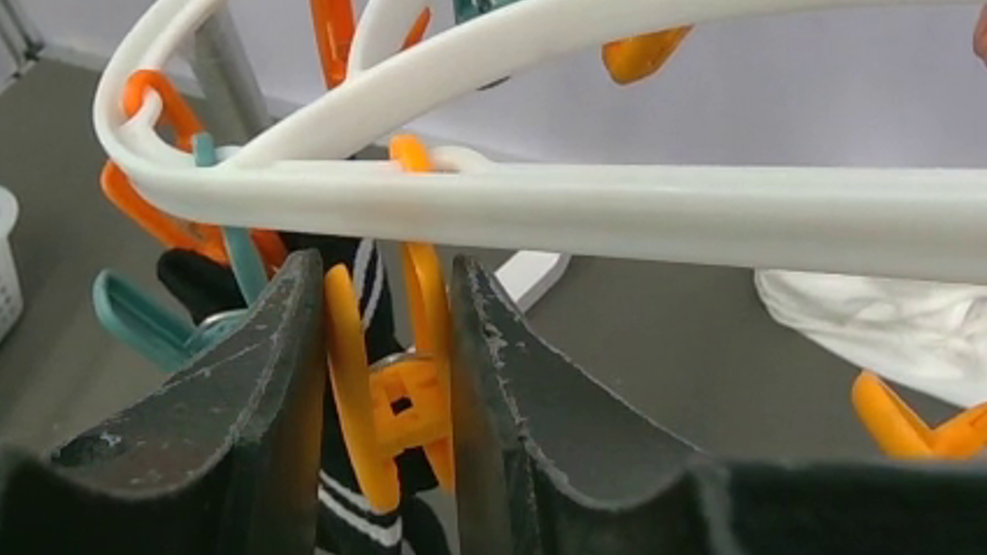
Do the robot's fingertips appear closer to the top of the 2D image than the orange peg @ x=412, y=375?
Yes.
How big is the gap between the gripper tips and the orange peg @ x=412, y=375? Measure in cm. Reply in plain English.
The separation between the fingertips and the orange peg @ x=412, y=375 measures 1.7 cm.
